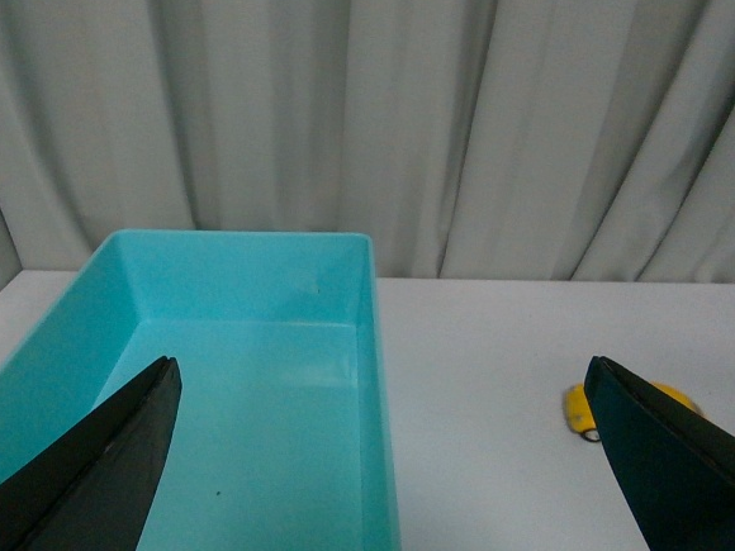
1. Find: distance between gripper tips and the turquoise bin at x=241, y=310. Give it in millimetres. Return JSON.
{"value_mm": 410}
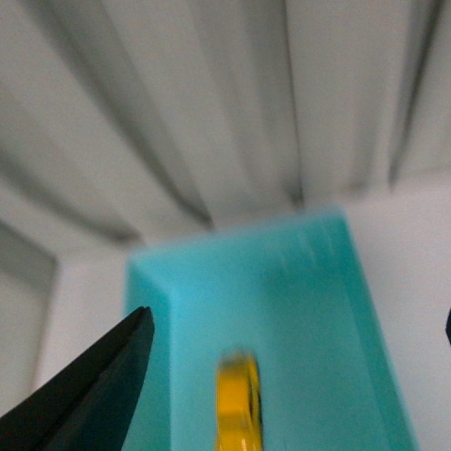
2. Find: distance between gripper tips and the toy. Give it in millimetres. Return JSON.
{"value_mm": 299}
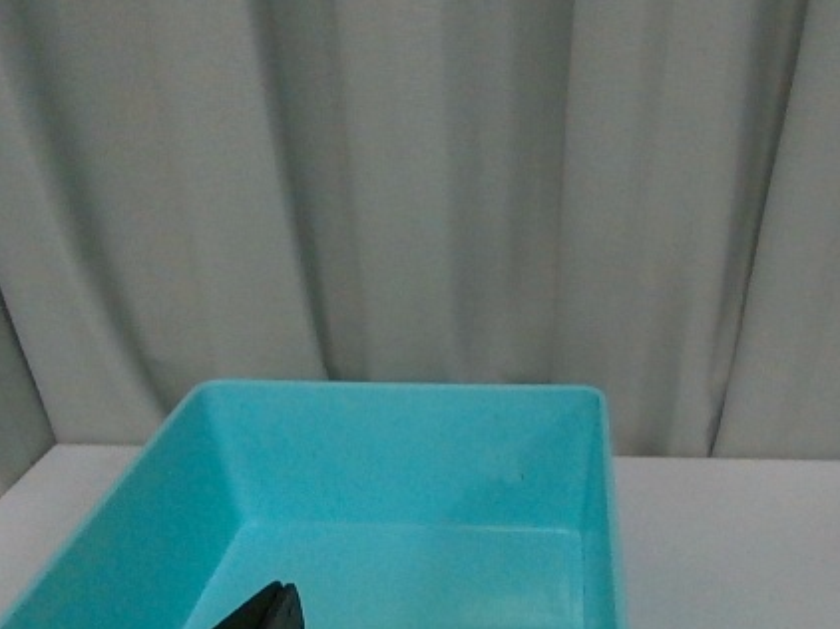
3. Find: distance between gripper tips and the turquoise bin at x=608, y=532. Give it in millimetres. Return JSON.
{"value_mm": 252}
